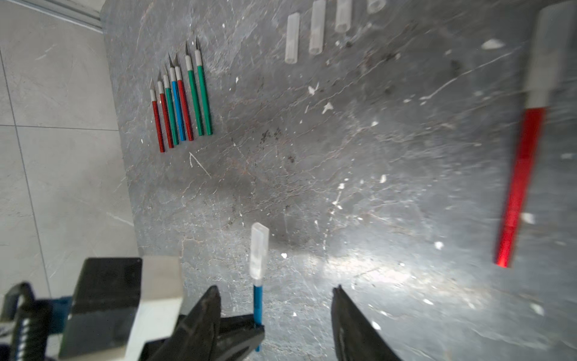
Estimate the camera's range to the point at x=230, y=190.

Somewhere near 300 millimeters.

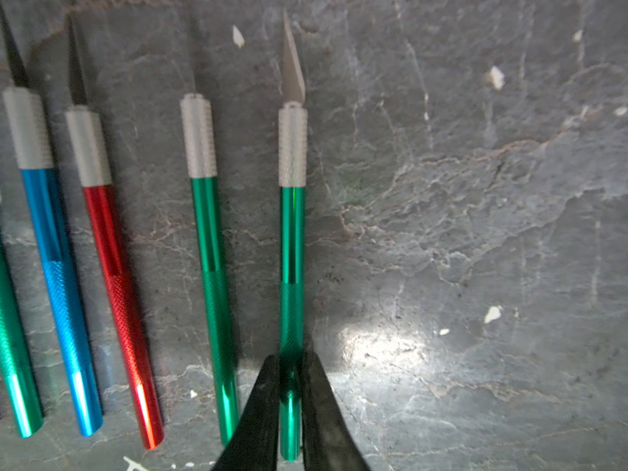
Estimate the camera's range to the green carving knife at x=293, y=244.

Somewhere near 80 millimeters.

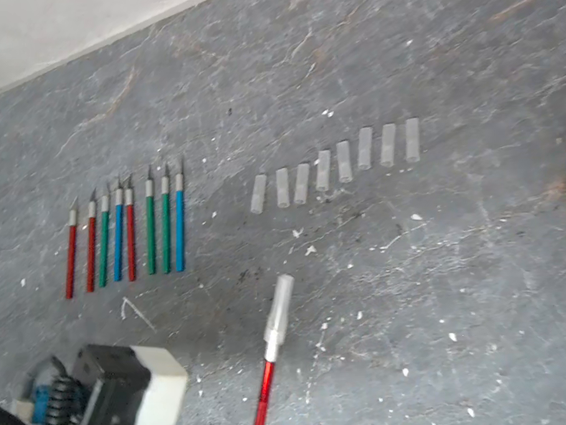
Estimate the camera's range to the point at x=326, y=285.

Somewhere near 412 millimeters.

